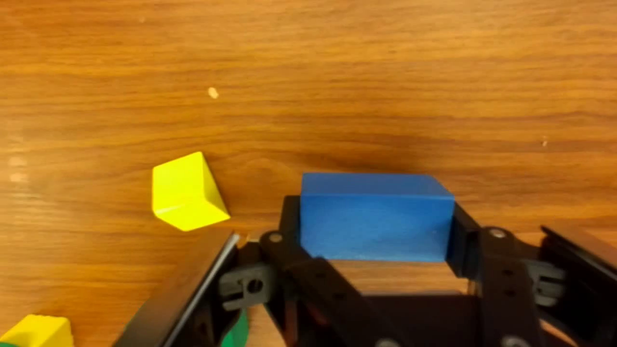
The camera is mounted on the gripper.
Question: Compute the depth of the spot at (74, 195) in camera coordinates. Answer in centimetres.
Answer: About 20.6 cm.

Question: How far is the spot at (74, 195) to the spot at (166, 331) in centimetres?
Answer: About 16.6 cm.

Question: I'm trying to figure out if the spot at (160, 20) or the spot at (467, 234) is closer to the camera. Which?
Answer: The spot at (467, 234).

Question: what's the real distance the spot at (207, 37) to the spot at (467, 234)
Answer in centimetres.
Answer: About 15.0 cm.

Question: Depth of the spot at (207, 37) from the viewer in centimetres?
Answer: About 17.7 cm.

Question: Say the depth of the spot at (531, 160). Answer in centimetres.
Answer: About 18.1 cm.

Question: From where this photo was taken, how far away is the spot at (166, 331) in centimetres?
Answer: About 8.0 cm.

